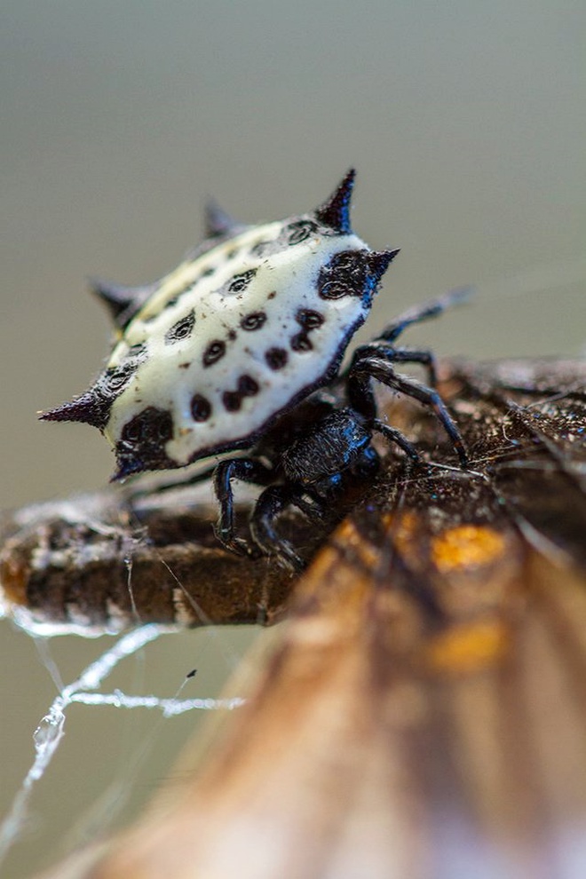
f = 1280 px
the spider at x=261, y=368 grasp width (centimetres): 1
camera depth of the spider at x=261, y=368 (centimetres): 3
